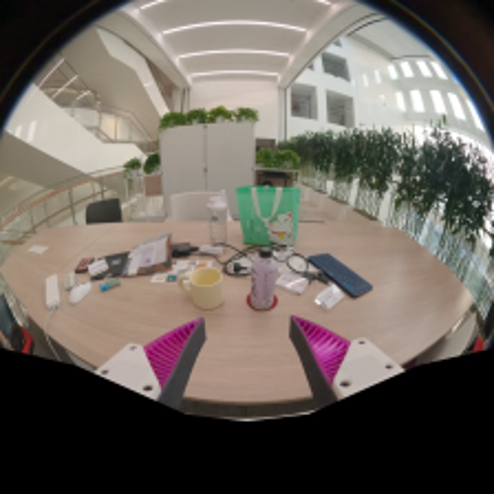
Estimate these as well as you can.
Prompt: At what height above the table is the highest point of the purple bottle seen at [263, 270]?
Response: It reaches 0.155 m.

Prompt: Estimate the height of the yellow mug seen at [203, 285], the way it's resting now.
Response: It's 0.081 m tall.

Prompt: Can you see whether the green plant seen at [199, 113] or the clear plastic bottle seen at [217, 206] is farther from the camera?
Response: The green plant is further away.

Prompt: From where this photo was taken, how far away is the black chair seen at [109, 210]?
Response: I'd say 1.453 m.

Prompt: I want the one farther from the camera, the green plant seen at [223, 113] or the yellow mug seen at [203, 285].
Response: The green plant.

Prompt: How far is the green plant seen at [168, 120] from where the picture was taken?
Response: Somewhere near 2.530 m.

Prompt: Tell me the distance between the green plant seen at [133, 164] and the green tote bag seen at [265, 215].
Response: ~3.194 m

